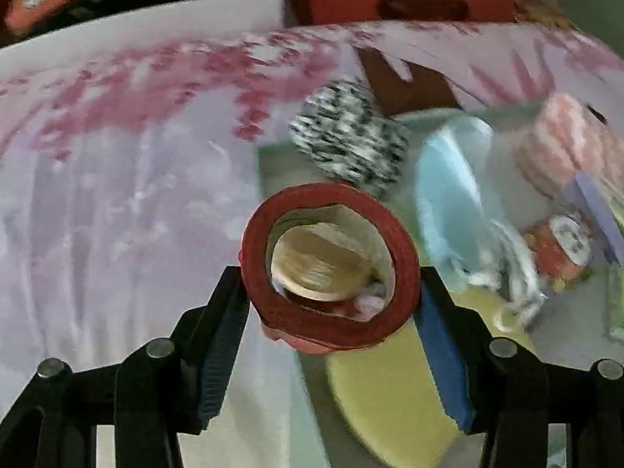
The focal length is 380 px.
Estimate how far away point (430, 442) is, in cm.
13.5
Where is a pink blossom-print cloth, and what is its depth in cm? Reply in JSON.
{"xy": [112, 175], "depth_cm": 25.9}
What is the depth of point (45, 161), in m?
0.261
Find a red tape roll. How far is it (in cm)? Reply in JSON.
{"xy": [313, 332], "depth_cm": 10.2}
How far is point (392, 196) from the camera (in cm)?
25.5
